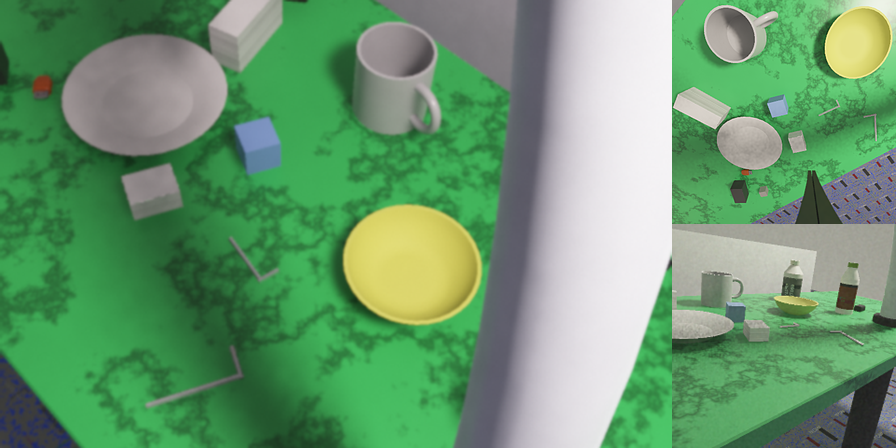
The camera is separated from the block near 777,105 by 33.6 centimeters.
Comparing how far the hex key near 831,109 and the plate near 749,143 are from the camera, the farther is the plate.
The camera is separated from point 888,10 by 27.2 centimeters.
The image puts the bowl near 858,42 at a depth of 29.6 centimeters.
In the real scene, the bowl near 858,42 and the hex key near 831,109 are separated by 15.0 centimeters, point to point.
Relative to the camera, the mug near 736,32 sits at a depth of 31.1 centimeters.
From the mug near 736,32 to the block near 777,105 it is 16.2 centimeters.
